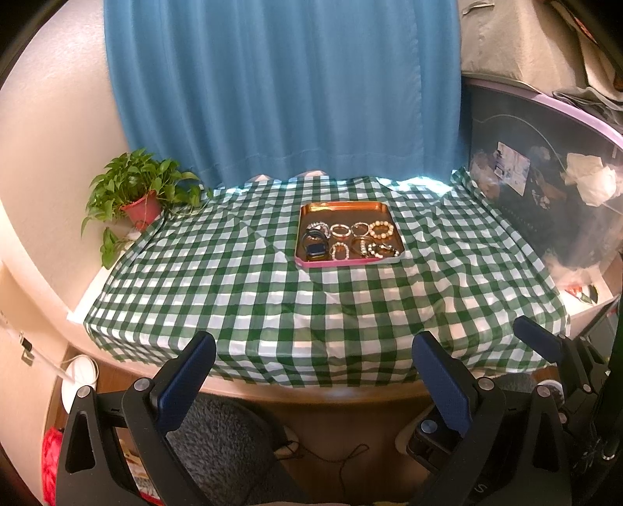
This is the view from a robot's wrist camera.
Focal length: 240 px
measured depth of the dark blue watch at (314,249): 0.55m.
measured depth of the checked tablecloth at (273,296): 0.48m.
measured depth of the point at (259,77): 0.58m.
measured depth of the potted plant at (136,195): 0.63m.
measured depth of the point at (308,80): 0.61m.
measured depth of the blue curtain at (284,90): 0.63m.
